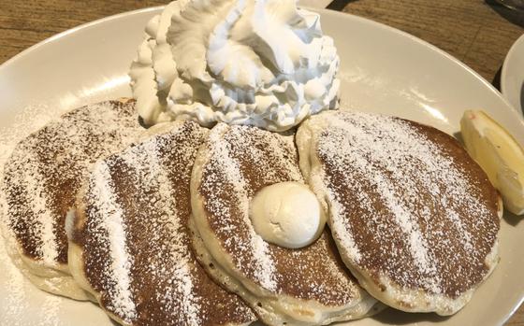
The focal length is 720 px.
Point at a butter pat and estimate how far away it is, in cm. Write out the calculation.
Position in the image: (287, 215)
Endpoints: (251, 202), (323, 228)
Size in the image = √((323 − 251)² + (228 − 202)²) = 77 px
Real size ≈ 3.5 cm
Distance from the camera = focal length × real size / size in the image = 720 × 3.5 / 77 = 32.7 cm
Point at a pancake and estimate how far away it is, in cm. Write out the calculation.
Position in the image: (403, 208)
Endpoints: (321, 115), (474, 289)
Size in the image = √((474 − 321)² + (289 − 115)²) = 232 px
Real size ≈ 11.1 cm
Distance from the camera = focal length × real size / size in the image = 720 × 11.1 / 232 = 34.4 cm
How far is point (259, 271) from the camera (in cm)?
32.3
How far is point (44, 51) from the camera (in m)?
0.408
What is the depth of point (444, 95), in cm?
42.5
